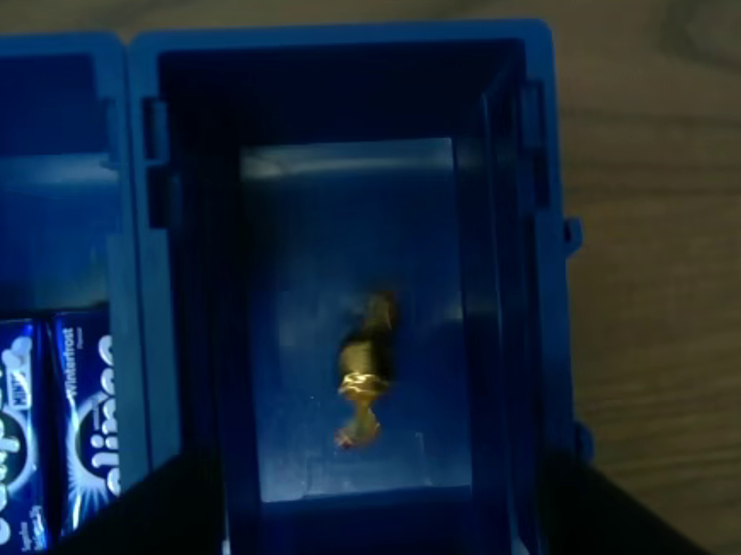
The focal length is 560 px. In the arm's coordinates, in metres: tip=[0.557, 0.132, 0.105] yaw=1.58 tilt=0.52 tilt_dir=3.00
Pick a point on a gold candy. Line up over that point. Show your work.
Gold candy: at (367, 368)
Spot straight below the gripper: (365, 367)
Error right in the picture ≈ 0.001 m
Error up in the picture ≈ -0.001 m
Picture right, in the arm's axes = (cos(yaw), sin(yaw)) = (cos(1.58), sin(1.58)) = (-0.009, 1.000)
Picture up, in the arm's axes = (-sin(yaw), cos(yaw)) = (-1.000, -0.009)
Move = error right × picture right + error up × picture up = 0.001 × (-0.009, 1.000) + (-0.001) × (-1.000, -0.009) = (0.001, 0.001) m
Target = tip + move = (0.557, 0.132) + (0.001, 0.001) = (0.558, 0.133) m
Distance to move = √(0.001² + 0.001²) = 0.001 m
Already lined up (within 0.02 m)? 0.001 < 0.02, so yes
